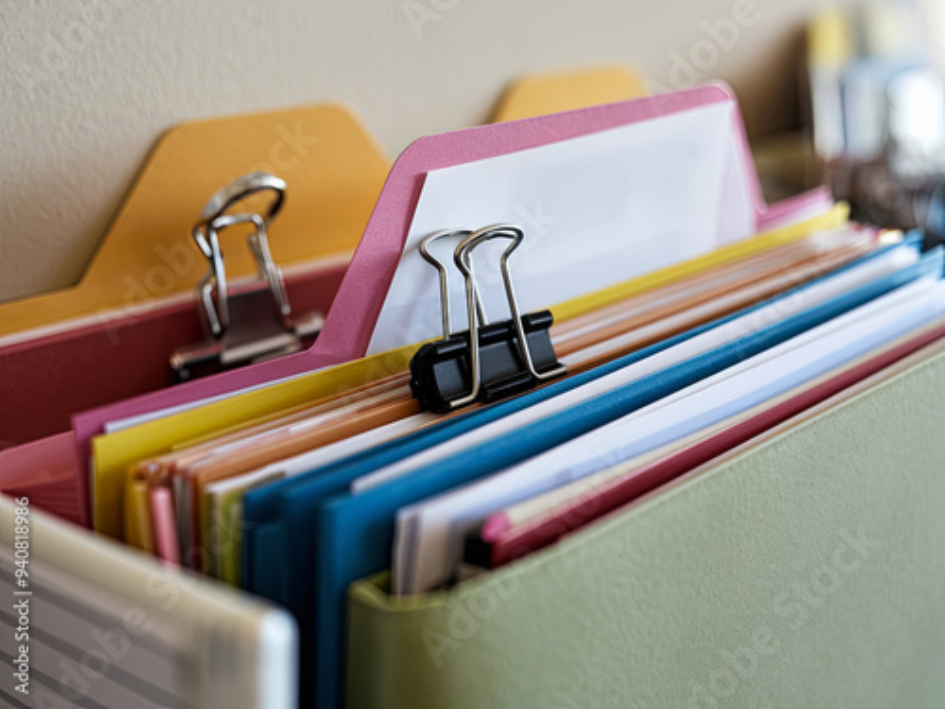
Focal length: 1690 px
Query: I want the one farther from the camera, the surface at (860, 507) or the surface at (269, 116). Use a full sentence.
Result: Given the surface at (860, 507) and the surface at (269, 116), the farther one from the lens is the surface at (269, 116).
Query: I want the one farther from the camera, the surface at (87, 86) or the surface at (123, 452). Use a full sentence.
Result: Given the surface at (87, 86) and the surface at (123, 452), the farther one from the lens is the surface at (87, 86).
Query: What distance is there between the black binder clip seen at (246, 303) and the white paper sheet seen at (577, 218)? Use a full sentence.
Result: From the black binder clip seen at (246, 303) to the white paper sheet seen at (577, 218) it is 9.4 centimetres.
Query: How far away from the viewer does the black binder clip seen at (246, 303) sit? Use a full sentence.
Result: The black binder clip seen at (246, 303) sits 46.3 centimetres from the camera.
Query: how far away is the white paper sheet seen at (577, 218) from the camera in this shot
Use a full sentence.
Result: Relative to the camera, the white paper sheet seen at (577, 218) sits at a depth of 46.4 centimetres.
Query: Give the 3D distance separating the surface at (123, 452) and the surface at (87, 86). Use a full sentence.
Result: The 3D distance between the surface at (123, 452) and the surface at (87, 86) comes to 13.2 centimetres.
